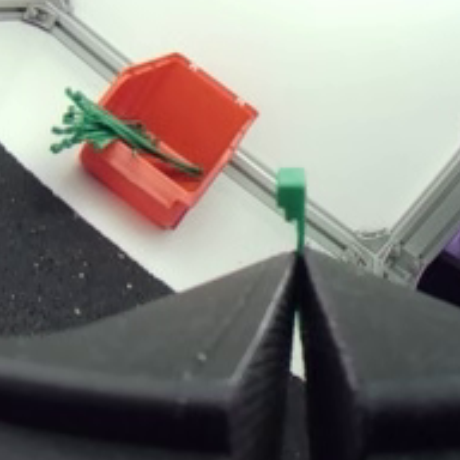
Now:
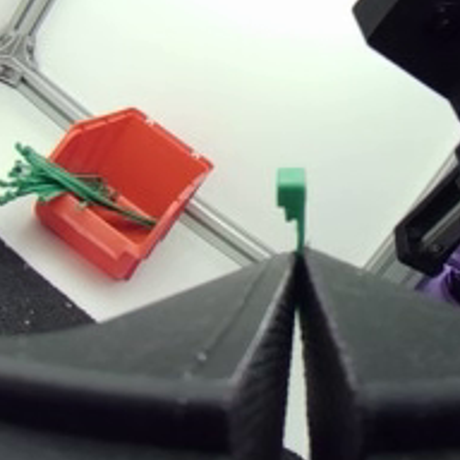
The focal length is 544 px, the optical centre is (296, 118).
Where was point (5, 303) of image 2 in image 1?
[58, 255]
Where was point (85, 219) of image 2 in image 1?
[136, 166]
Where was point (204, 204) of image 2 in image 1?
[247, 154]
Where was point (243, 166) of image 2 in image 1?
[287, 117]
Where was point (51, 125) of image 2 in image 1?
[88, 71]
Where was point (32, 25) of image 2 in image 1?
out of view
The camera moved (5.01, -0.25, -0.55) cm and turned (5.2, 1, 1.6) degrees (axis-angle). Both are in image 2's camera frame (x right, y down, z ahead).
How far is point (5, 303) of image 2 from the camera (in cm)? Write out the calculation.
Match in image 1: (58, 255)
Lens distortion: too large to triangulate
Depth ≈ 40.1 cm
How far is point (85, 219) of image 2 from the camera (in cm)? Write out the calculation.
Match in image 1: (136, 166)
Lens distortion: too large to triangulate
Depth ≈ 52.1 cm
